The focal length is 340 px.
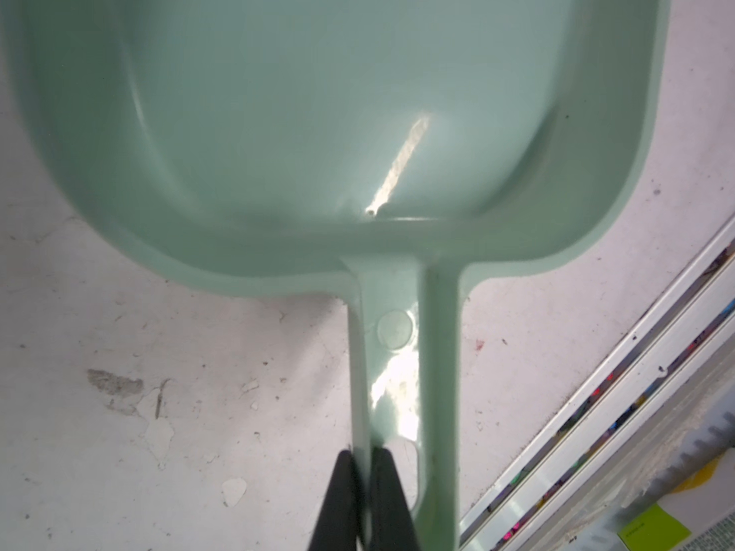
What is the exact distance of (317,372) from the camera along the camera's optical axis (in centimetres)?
13.9

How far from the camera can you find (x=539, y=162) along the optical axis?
0.111 m

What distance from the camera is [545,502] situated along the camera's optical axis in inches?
8.24

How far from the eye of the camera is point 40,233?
0.337ft

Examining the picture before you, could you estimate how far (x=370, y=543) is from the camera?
65 millimetres

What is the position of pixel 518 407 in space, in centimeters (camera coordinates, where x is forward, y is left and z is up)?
(16.6, -7.4, -6.1)

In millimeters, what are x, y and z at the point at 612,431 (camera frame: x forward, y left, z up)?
(196, -142, -85)

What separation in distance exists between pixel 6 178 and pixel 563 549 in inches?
13.00

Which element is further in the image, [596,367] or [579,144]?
[596,367]

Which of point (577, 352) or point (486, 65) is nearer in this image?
point (486, 65)

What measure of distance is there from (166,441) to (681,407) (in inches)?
10.35

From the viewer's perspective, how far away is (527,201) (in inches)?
4.28

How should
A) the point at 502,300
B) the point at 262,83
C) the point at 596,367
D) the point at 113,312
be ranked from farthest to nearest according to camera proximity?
the point at 596,367 → the point at 502,300 → the point at 113,312 → the point at 262,83

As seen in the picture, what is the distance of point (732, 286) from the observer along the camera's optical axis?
0.166m

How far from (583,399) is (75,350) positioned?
22.6cm

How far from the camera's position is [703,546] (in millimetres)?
189

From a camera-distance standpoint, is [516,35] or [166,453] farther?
[166,453]

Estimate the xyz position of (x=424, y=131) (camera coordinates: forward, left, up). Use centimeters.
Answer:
(10.5, -1.7, 4.1)

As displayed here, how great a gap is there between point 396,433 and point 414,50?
0.100 meters

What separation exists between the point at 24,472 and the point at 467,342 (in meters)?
0.186

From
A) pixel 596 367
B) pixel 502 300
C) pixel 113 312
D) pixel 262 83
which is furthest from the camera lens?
pixel 596 367

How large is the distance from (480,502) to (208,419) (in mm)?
157

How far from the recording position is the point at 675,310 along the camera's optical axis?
16.4cm
